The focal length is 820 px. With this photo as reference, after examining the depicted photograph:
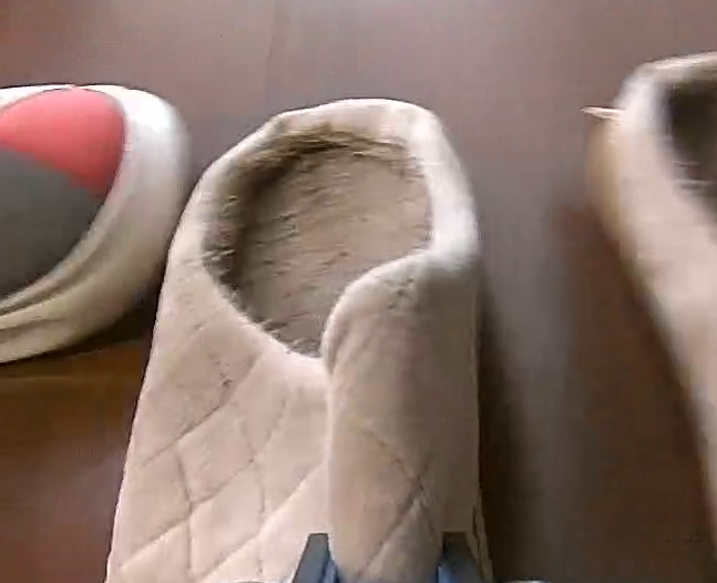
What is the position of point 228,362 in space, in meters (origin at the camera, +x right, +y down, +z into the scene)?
(-0.029, 0.016, 0.184)

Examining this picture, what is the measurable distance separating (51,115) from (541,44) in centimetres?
18.8

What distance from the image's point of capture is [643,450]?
0.690ft

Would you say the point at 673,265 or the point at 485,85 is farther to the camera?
the point at 485,85

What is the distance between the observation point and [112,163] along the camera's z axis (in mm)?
260

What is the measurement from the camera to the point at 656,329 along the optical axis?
0.230 m

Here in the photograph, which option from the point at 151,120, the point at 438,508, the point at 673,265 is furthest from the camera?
the point at 151,120

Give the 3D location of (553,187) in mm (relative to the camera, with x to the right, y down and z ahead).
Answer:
(65, -36, 273)

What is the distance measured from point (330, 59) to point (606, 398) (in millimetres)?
196

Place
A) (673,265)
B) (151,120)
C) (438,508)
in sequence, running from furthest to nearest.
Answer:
1. (151,120)
2. (673,265)
3. (438,508)

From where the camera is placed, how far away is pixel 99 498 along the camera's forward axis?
24.2 centimetres

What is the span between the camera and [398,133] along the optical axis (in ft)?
0.664

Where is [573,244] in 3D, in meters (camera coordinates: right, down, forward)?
(0.068, -0.016, 0.257)

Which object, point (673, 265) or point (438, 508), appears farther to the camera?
point (673, 265)

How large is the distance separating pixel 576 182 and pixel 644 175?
0.277ft

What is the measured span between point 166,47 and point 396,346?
1.009 ft

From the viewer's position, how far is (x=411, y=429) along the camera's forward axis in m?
0.126

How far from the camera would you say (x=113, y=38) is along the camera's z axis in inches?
16.29

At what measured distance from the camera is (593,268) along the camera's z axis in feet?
0.819

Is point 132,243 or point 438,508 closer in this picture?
point 438,508

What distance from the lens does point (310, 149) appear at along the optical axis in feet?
0.708

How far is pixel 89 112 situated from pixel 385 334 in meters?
0.190
